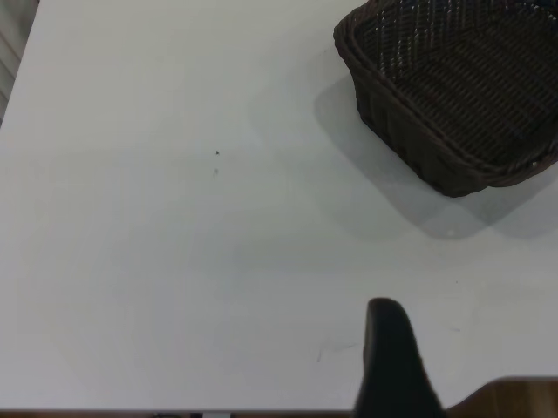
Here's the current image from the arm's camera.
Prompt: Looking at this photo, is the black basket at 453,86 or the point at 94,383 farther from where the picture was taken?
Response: The black basket at 453,86.

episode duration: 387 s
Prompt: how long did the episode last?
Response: 387 seconds

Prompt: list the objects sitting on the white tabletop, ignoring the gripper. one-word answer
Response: Basket

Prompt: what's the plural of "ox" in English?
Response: It's "oxen"

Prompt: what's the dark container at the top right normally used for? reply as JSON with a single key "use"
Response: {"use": "holding or storing items"}

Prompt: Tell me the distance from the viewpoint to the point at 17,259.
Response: Approximately 46.7 cm.

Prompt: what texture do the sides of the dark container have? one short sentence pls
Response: The sides have a woven, wicker-like texture.

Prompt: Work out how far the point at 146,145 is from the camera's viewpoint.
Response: Approximately 51.9 cm.

